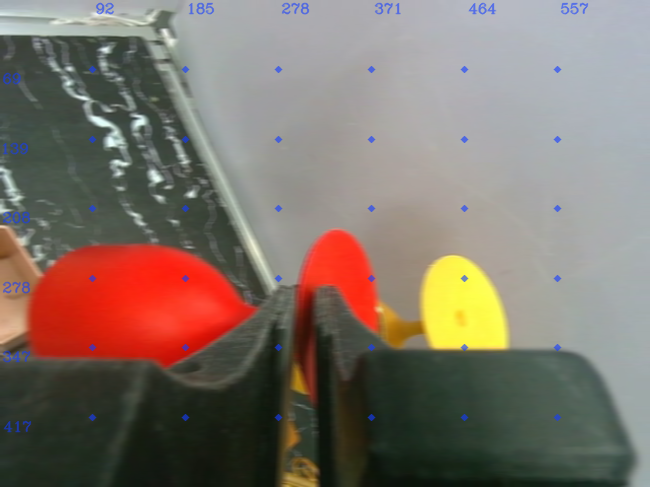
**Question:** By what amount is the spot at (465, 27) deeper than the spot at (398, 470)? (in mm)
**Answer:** 266 millimetres

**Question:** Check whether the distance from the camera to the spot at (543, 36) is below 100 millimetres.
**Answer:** No

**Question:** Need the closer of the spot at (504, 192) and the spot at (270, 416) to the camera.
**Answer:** The spot at (270, 416)

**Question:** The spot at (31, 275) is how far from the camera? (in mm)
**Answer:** 338 millimetres

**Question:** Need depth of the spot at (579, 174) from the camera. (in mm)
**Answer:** 274 millimetres

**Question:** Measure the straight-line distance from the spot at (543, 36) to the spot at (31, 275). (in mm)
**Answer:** 436 millimetres

